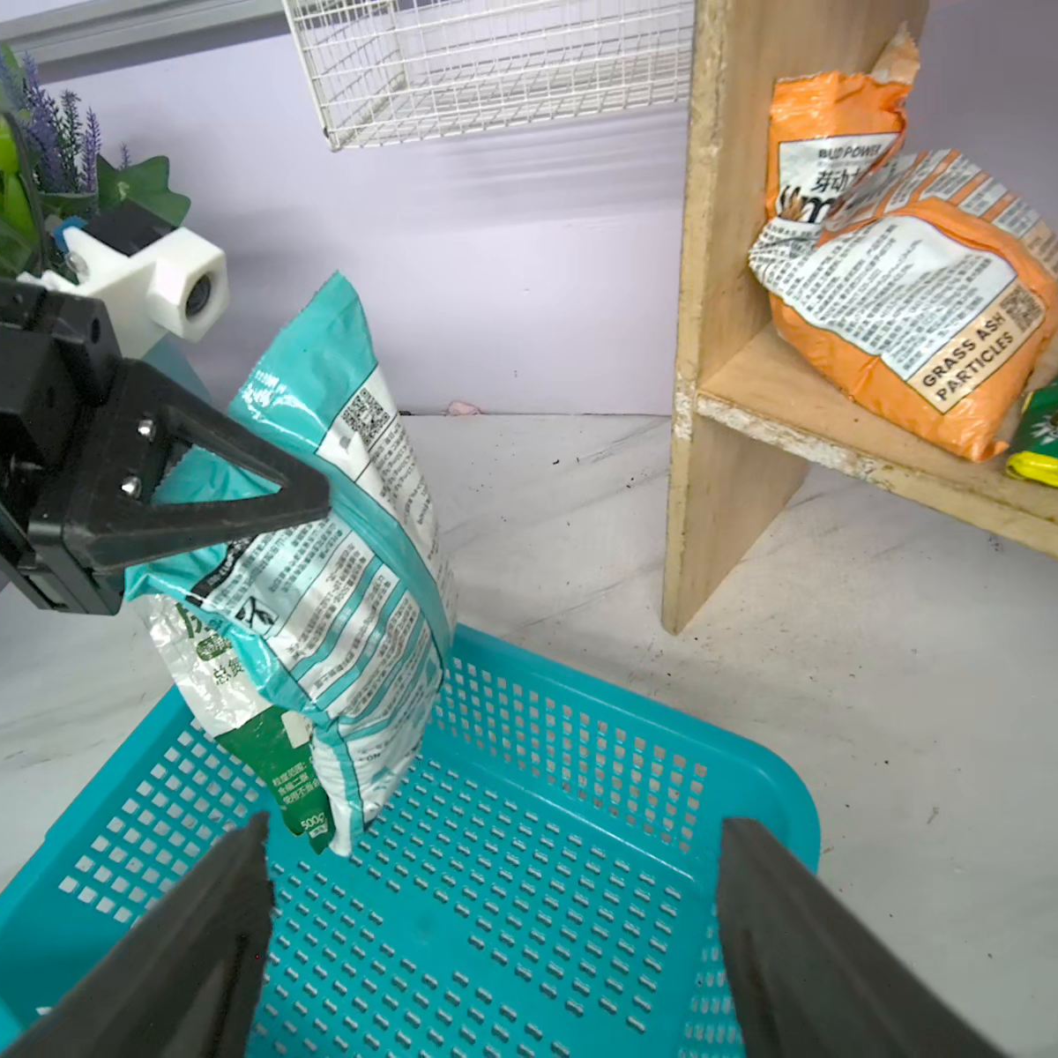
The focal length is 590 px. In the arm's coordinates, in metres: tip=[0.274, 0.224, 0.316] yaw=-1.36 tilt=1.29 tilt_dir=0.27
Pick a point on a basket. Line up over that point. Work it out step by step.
Basket: at (566, 872)
Spot straight below the gripper: below the image
Offset right in the image ≈ -0.013 m
Offset up in the image ≈ 0.094 m
Image right, in the arm's axes = (cos(yaw), sin(yaw)) = (cos(-1.36), sin(-1.36)) = (0.209, -0.978)
Image up, in the arm's axes = (-sin(yaw), cos(yaw)) = (0.978, 0.209)
Move = offset right × image right + offset up × image up = -0.013 × (0.209, -0.978) + 0.094 × (0.978, 0.209) = (0.089, 0.032) m
Target = tip + move = (0.274, 0.224) + (0.089, 0.032) = (0.363, 0.256) m
Distance to move = √(0.089² + 0.032²) = 0.095 m
Lined up already (within 0.02 m)? 0.095 ≥ 0.02, so no
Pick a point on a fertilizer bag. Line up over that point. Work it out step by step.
Fertilizer bag: at (344, 588)
Spot straight below the gripper: below the image
Offset right in the image ≈ -0.069 m
Offset up in the image ≈ 0.115 m
Image right, in the arm's axes = (cos(yaw), sin(yaw)) = (cos(-1.36), sin(-1.36)) = (0.209, -0.978)
Image up, in the arm's axes = (-sin(yaw), cos(yaw)) = (0.978, 0.209)
Move = offset right × image right + offset up × image up = -0.069 × (0.209, -0.978) + 0.115 × (0.978, 0.209) = (0.098, 0.092) m
Target = tip + move = (0.274, 0.224) + (0.098, 0.092) = (0.372, 0.316) m
Distance to move = √(0.098² + 0.092²) = 0.134 m
Lined up already (within 0.02 m)? 0.134 ≥ 0.02, so no
